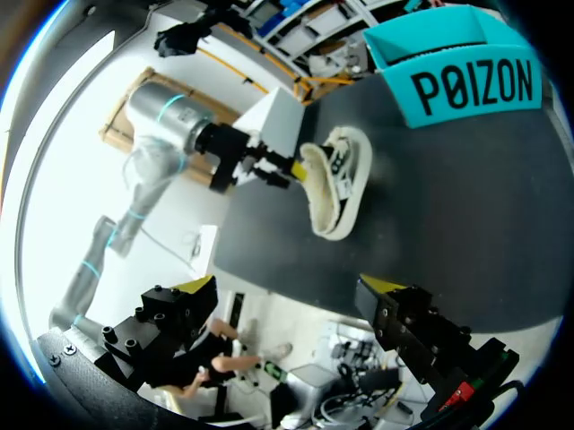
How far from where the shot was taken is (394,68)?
205 millimetres

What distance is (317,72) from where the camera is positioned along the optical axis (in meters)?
1.924

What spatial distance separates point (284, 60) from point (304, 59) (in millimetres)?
307

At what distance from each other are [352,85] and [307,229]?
1.611ft

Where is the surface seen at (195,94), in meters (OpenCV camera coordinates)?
(-0.871, -1.119, 1.385)

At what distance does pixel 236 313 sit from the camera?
1.709m

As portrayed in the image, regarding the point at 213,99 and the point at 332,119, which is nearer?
the point at 332,119

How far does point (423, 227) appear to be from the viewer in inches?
9.96

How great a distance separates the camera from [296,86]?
1.902m

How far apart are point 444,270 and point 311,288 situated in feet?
0.867

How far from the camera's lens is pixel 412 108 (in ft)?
0.877

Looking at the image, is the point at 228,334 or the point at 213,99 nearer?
the point at 228,334

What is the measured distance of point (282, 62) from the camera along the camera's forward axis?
1822 mm

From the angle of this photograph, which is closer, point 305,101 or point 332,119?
point 332,119

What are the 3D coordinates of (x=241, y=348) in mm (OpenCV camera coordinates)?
(-432, 1245, 1398)

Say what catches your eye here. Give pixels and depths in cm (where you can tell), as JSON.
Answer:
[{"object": "shoebox", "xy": [466, 75]}, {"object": "shoe", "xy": [332, 184], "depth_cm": 32.7}]

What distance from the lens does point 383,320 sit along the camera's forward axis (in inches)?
2.83

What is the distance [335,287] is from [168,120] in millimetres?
427
